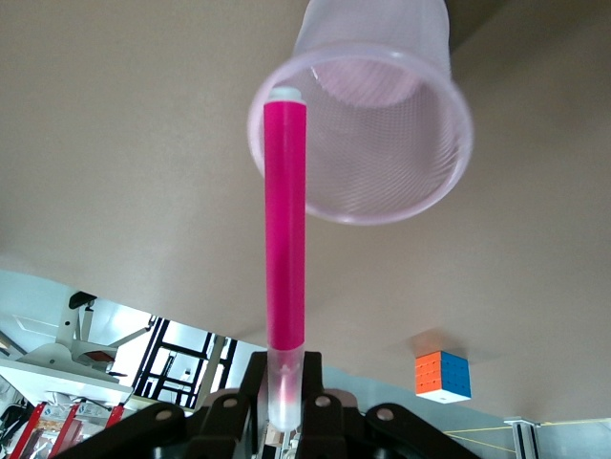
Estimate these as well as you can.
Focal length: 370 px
1. What's the range from the camera to the point at x=399, y=210? Use centimeters. Round it. Number only.
16
2. Depth to the point at x=442, y=442, please. Use centimeters. Round it. Number only.
10
3. Along the viewing direction, how far away is the point at x=492, y=107? Use centimeters. Round it. Number only.
23
4. How far back is the point at x=359, y=236 relative to the point at x=46, y=65, as seen by the camera? Use centimeters. Round it. Number only.
11
5. depth from camera for the point at x=338, y=120
Use centimeters. Round it. Number only.
20
6. the depth at the point at x=454, y=151? Use centimeters. Round it. Number only.
14
7. How far would I have to move to get from the point at x=442, y=442 to the point at x=492, y=107 in a straight line? Use centimeters. Round it. Number only.
20
8. how far is it the point at x=46, y=65 to the point at x=359, y=236
Use centimeters. Round it. Number only.
27
